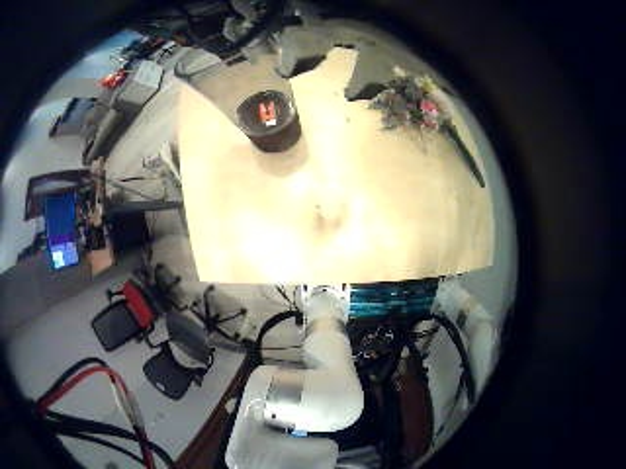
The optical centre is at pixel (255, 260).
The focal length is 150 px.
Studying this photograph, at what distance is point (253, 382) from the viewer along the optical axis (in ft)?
0.552

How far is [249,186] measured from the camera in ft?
1.098

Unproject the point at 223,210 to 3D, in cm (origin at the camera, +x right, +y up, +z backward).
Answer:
(-8.3, 13.4, -37.5)

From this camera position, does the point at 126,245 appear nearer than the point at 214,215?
No

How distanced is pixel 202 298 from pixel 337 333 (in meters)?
1.573

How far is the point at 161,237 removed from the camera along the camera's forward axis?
1.590m

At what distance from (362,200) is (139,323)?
6.932 feet

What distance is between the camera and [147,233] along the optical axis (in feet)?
5.560

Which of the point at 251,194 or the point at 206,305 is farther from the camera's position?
the point at 206,305

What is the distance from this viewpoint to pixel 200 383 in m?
0.819

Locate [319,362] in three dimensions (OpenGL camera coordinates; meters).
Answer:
(0.102, -0.162, -0.188)

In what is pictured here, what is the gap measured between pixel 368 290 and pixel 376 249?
0.136 meters

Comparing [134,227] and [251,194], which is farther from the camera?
[134,227]

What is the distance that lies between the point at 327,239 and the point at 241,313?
127.9 cm

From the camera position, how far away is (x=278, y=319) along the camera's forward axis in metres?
0.509

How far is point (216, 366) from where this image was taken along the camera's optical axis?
129.6 centimetres

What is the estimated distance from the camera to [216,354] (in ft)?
4.775

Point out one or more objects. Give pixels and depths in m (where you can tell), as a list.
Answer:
- monitor [63, 225]
- table [333, 206]: 0.284 m
- bouquet [417, 102]
- vase [268, 122]
- chair [137, 313]: 1.279 m
